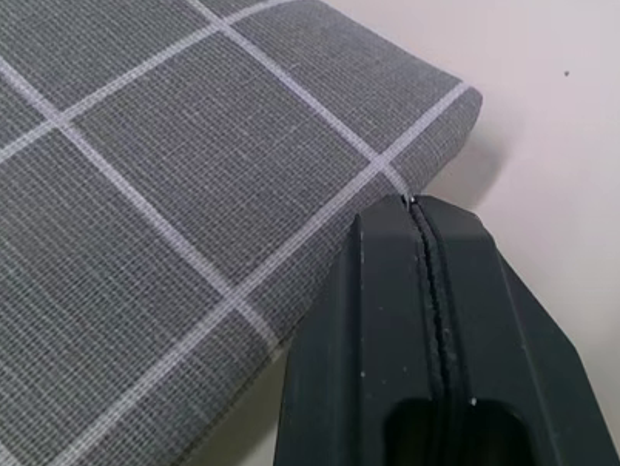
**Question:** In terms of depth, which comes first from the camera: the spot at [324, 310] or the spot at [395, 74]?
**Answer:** the spot at [324, 310]

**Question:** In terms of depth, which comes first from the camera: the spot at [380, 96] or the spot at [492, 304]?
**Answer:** the spot at [492, 304]

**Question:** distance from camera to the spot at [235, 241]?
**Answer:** 9.2 cm

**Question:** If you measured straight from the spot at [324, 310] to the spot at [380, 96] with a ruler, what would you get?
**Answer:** 5.2 cm

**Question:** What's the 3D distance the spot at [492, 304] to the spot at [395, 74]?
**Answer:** 6.0 cm

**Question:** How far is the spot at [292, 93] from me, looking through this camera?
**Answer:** 10.5 cm

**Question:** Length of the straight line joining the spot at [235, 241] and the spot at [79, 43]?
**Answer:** 4.6 cm

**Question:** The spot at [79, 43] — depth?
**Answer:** 10.4 cm

